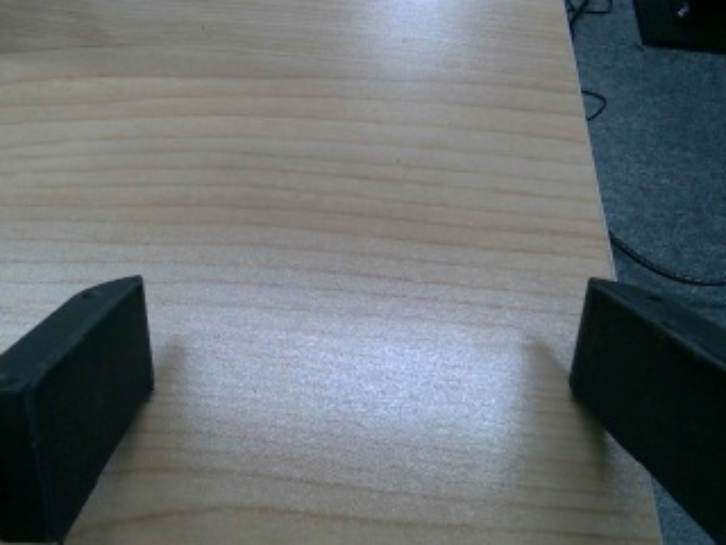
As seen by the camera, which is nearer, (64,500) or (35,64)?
(64,500)

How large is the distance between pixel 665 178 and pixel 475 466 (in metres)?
1.05

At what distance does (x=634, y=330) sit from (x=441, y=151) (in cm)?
7.2

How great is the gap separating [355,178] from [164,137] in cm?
5.2

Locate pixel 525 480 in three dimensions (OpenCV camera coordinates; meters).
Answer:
(0.030, 0.039, 0.095)

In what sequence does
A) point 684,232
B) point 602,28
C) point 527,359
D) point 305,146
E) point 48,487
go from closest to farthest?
1. point 48,487
2. point 527,359
3. point 305,146
4. point 684,232
5. point 602,28

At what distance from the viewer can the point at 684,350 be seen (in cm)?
6.8

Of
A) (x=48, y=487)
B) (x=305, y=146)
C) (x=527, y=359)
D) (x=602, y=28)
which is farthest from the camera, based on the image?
(x=602, y=28)

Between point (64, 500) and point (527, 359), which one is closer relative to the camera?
point (64, 500)

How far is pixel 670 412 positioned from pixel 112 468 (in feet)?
0.30

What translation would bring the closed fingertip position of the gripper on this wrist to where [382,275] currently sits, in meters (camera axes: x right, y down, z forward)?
(0.006, -0.006, 0.000)

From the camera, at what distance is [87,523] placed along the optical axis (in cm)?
8.4

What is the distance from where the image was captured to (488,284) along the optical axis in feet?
0.38

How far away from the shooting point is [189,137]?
0.13 m

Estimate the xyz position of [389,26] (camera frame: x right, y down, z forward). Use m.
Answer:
(0.008, -0.077, 0.154)

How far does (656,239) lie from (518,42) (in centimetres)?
87.6

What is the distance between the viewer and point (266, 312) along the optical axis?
0.11 meters

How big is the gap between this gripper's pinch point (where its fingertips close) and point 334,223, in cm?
2.0

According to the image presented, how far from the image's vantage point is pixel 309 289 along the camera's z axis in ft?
0.36

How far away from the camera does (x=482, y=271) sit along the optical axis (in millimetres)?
116

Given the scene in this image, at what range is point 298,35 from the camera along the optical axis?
15.0 cm

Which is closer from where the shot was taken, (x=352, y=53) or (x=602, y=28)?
(x=352, y=53)

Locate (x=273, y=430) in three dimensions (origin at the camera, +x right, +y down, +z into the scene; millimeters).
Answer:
(-18, 31, 95)

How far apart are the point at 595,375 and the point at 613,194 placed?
96.7 cm

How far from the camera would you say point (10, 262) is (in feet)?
0.35

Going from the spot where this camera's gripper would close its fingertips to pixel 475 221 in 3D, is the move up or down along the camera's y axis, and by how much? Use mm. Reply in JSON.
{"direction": "up", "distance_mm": 19}

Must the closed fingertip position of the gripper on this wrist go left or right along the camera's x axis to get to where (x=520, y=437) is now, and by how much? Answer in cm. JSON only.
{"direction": "right", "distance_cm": 3.2}
